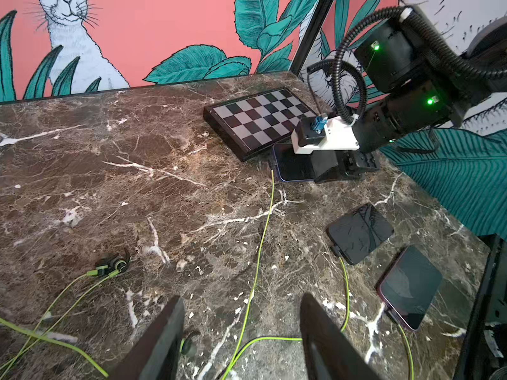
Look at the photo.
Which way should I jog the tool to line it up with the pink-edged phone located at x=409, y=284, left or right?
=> right
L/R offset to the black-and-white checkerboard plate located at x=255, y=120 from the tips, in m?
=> 0.033 to the right
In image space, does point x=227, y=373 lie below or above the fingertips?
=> below
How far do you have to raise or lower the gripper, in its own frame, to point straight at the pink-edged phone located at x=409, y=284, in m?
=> 0.222 down
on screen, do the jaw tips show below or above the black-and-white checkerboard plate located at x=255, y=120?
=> below
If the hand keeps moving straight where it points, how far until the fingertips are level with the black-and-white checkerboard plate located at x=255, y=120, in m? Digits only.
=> 0.425
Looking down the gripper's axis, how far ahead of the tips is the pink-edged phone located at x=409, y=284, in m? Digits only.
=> 0.192
